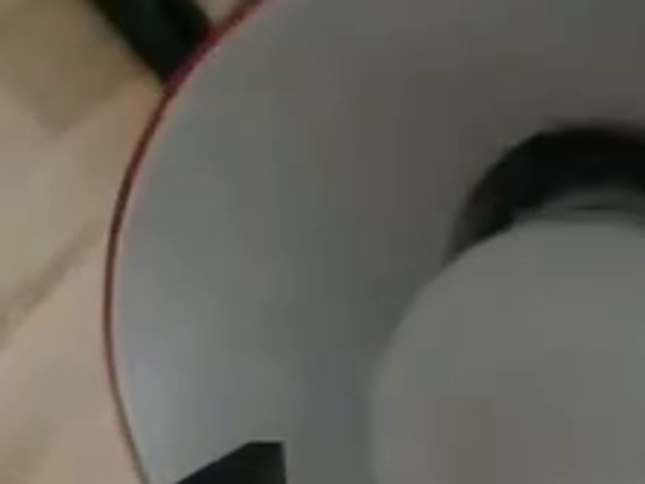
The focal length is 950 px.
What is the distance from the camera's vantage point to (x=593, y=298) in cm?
11.4

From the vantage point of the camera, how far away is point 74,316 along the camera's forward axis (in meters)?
0.47

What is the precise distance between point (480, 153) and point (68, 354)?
1.115 ft

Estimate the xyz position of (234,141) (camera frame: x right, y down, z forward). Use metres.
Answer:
(-0.012, -0.015, 0.145)

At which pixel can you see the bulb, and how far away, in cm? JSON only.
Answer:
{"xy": [593, 453], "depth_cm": 11.0}

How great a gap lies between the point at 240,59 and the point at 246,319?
4.7cm

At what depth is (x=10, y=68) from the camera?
0.53 m

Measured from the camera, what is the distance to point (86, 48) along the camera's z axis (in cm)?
58.4

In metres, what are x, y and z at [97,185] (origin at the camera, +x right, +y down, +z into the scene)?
(-0.117, -0.029, 0.533)

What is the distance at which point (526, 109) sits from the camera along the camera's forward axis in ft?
0.48

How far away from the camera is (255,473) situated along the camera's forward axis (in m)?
0.10

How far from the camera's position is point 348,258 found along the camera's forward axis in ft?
0.54

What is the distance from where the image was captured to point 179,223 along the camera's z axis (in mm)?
150

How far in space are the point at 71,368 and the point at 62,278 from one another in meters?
0.05

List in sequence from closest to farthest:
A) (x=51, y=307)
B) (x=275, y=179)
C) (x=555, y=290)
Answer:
(x=555, y=290) → (x=275, y=179) → (x=51, y=307)

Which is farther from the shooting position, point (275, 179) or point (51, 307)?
point (51, 307)

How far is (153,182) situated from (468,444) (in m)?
0.06

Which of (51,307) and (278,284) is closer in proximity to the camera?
(278,284)
